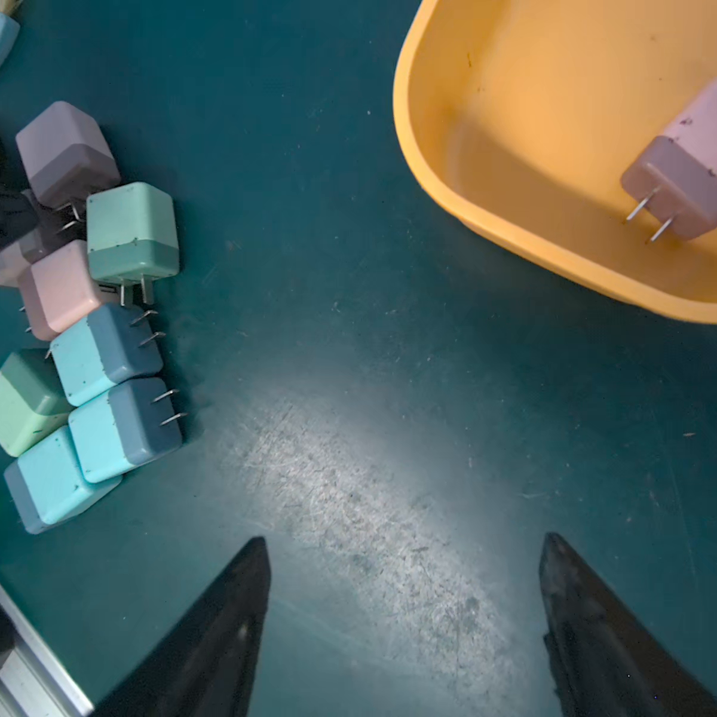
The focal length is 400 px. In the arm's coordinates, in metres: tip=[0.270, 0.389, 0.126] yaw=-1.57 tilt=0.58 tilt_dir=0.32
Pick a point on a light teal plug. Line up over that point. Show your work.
Light teal plug: pixel (131, 225)
Where the gripper would land: (450, 470)
Offset right in the image ≈ -0.171 m
Offset up in the image ≈ 0.119 m
Image right, in the arm's axes = (cos(yaw), sin(yaw)) = (cos(-1.57), sin(-1.57)) = (0.001, -1.000)
Image up, in the arm's axes = (-sin(yaw), cos(yaw)) = (1.000, 0.001)
Move = offset right × image right + offset up × image up = -0.171 × (0.001, -1.000) + 0.119 × (1.000, 0.001) = (0.119, 0.171) m
Goal = tip + move = (0.270, 0.389) + (0.119, 0.171) = (0.389, 0.560) m
Length of the move = √(0.119² + 0.171²) = 0.208 m
Lined up already (within 0.02 m)? 0.208 ≥ 0.02, so no
